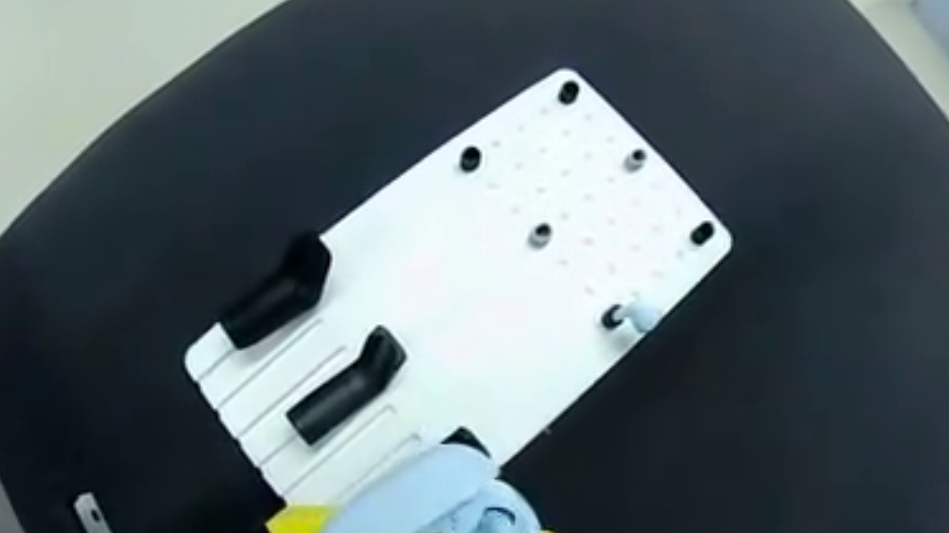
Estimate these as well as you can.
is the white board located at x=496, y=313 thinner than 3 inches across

No.

